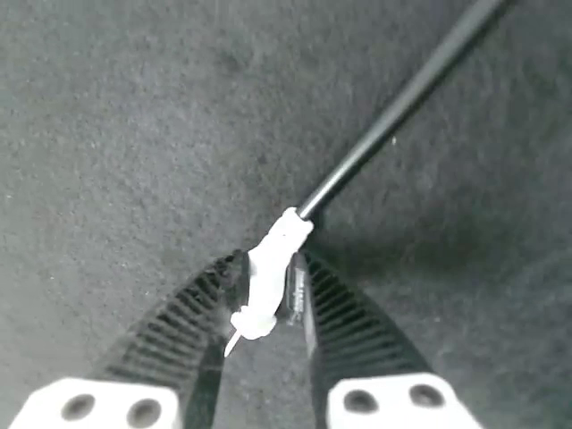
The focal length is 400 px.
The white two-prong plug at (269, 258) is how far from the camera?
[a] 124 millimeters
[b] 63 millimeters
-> a
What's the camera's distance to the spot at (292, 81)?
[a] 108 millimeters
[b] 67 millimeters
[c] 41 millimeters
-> a
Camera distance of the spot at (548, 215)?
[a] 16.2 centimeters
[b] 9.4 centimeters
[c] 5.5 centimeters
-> b
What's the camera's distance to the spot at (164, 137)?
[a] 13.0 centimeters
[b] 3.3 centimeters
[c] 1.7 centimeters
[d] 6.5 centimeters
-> a
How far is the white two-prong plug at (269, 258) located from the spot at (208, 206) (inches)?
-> 1.1 inches
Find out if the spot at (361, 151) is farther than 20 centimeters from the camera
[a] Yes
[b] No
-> b
